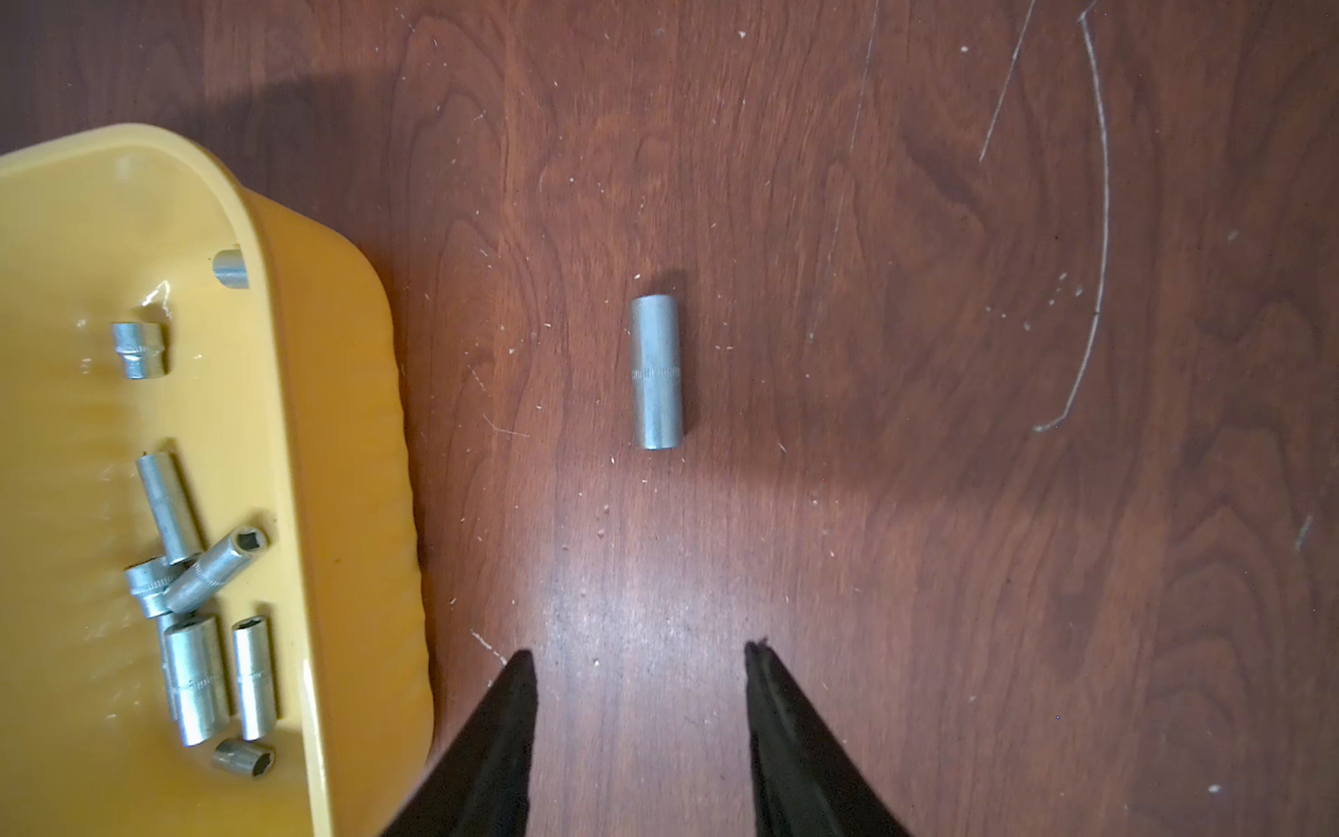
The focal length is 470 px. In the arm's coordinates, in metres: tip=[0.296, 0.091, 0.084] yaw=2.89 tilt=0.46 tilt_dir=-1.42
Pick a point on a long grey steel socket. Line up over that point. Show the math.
Long grey steel socket: at (657, 373)
Where the gripper would land: (694, 555)
Error right in the image ≈ -0.011 m
Error up in the image ≈ 0.060 m
Image right, in the arm's axes = (cos(yaw), sin(yaw)) = (cos(2.89), sin(2.89)) = (-0.969, 0.249)
Image up, in the arm's axes = (-sin(yaw), cos(yaw)) = (-0.249, -0.969)
Move = error right × image right + error up × image up = -0.011 × (-0.969, 0.249) + 0.060 × (-0.249, -0.969) = (-0.004, -0.061) m
New position = tip + move = (0.296, 0.091) + (-0.004, -0.061) = (0.292, 0.030) m
Distance to move = √((-0.004)² + (-0.061)²) = 0.061 m
Already lined up (within 0.02 m)? 0.061 ≥ 0.02, so no
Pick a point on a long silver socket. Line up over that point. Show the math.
Long silver socket: at (230, 556)
Where the gripper would land: (694, 555)
Error right in the image ≈ -0.190 m
Error up in the image ≈ -0.011 m
Image right, in the arm's axes = (cos(yaw), sin(yaw)) = (cos(2.89), sin(2.89)) = (-0.969, 0.249)
Image up, in the arm's axes = (-sin(yaw), cos(yaw)) = (-0.249, -0.969)
Move = error right × image right + error up × image up = -0.190 × (-0.969, 0.249) + (-0.011) × (-0.249, -0.969) = (0.187, -0.037) m
New position = tip + move = (0.296, 0.091) + (0.187, -0.037) = (0.483, 0.054) m
Distance to move = √(0.187² + (-0.037)²) = 0.191 m
Already lined up (within 0.02 m)? 0.191 ≥ 0.02, so no
